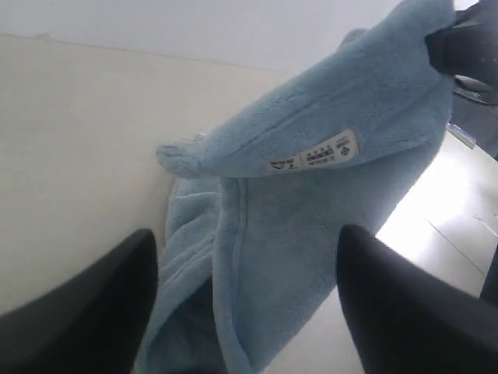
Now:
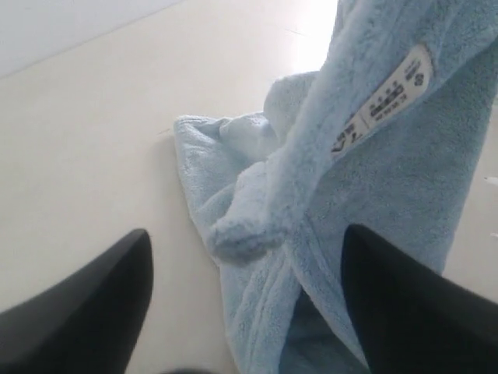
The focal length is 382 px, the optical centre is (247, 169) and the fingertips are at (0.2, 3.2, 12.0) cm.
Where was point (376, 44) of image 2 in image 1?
[300, 98]
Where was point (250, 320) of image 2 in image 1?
[168, 275]
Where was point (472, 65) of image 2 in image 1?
[387, 160]
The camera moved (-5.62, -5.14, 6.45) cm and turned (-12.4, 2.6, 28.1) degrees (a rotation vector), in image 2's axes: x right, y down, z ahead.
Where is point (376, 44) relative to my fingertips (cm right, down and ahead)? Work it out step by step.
In image 1: (300, 98)
Lens distortion: small
Without the rotation = (300, 98) rotated by (12.4, -2.6, -28.1) degrees = (223, -3)
Shift in x = 223 - 376 = -153 px
Pixels from centre = 223 - 247 = -24 px
Depth = (focal length × move right - pixels from centre × move ahead) / shift = (382 × (-5.62) - (-24) × 6.45) / (-153) = (-2146.84 - (-154.8)) / (-153) = -1992.04 / (-153) = 13.0 cm
Right of the camera = (x - centre x) × depth / focal length = (376 - 247) × 13.0 / 382 = 4.4 cm
Down from the camera = (y - centre y) × depth / focal length = (44 - 169) × 13.0 / 382 = -4.3 cm
From the fingertips = (right, down, depth) - fingertips = (4.4, -4.3, 13.0) - (0.2, 3.2, 12.0) = (4.2, -7.5, 1.0) cm
Would the fingertips close on that exact spot? no
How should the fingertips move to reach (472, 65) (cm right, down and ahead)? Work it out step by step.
In image 1: (387, 160)
Lens distortion: small
Without the rotation = (387, 160) rotated by (12.4, -2.6, -28.1) degrees = (333, 16)
Shift in x = 333 - 472 = -139 px
Pixels from centre = 333 - 247 = 86 px
Depth = (focal length × move right - pixels from centre × move ahead) / shift = (382 × (-5.62) - 86 × 6.45) / (-139) = (-2146.84 - 554.7) / (-139) = -2701.54 / (-139) = 19.4 cm
Right of the camera ≈ 11.3 cm
Down from the camera ≈ -5.2 cm
From the fingertips = (right, down, depth) - fingertips = (11.3, -5.2, 19.4) - (0.2, 3.2, 12.0) = (11.1, -8.4, 7.4) cm
Would the fingertips close on that exact spot? no
